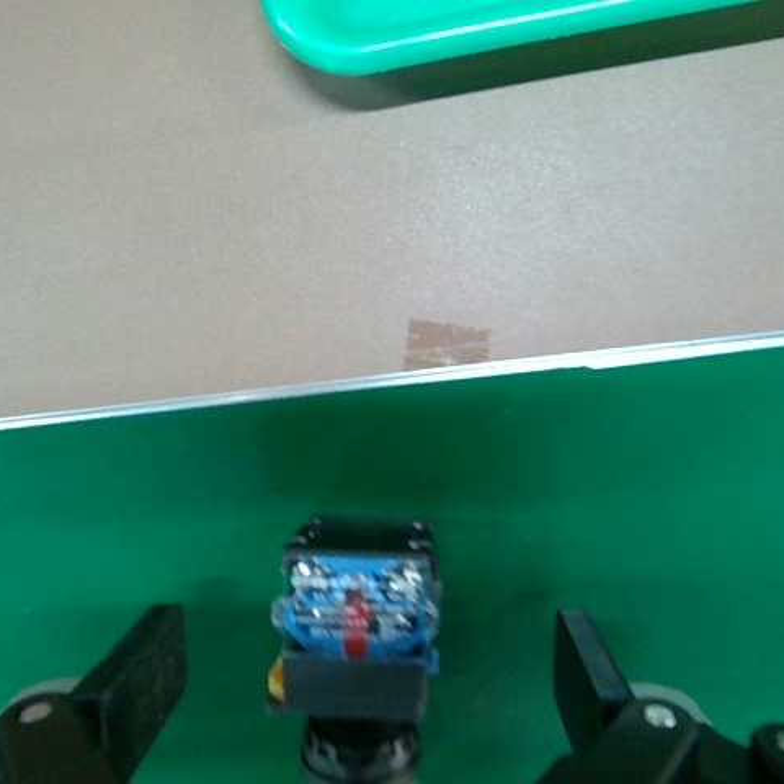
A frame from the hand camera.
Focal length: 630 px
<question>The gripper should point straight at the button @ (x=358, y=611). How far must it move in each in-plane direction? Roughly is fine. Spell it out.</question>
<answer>left two millimetres / up sixteen millimetres</answer>
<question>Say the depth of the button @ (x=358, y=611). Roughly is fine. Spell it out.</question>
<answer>one hundred thirty-seven millimetres</answer>
